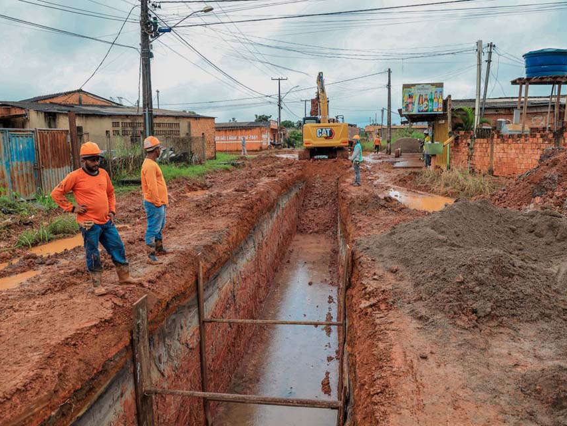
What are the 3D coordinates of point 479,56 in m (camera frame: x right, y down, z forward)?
(8.36, -6.67, 17.91)

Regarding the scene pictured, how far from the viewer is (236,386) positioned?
7.52 metres

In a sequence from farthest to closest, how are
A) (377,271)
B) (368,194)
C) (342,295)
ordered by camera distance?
1. (368,194)
2. (342,295)
3. (377,271)

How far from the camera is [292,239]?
15864 mm

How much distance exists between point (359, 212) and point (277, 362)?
4.11 meters

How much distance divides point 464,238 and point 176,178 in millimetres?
13117

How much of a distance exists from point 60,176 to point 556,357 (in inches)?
505

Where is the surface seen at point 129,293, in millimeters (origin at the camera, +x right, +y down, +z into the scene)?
(-1712, 894, 4813)

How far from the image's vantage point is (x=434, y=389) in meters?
3.12

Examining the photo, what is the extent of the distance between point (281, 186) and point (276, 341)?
619cm

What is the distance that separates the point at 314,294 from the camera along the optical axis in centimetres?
1082

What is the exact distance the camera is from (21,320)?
14.3 ft

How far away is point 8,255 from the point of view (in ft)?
25.3

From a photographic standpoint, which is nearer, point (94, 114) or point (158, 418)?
point (158, 418)

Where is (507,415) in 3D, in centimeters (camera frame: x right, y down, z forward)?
(143, 130, 269)

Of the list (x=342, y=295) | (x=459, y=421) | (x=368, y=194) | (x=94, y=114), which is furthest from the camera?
(x=94, y=114)

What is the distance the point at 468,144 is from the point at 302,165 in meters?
7.77

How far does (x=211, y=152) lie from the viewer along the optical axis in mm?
29369

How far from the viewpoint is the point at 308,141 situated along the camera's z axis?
22065mm

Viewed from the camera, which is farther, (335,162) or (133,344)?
(335,162)

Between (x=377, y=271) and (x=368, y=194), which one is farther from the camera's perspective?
(x=368, y=194)

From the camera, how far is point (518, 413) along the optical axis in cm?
269

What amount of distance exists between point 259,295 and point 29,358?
6.77m
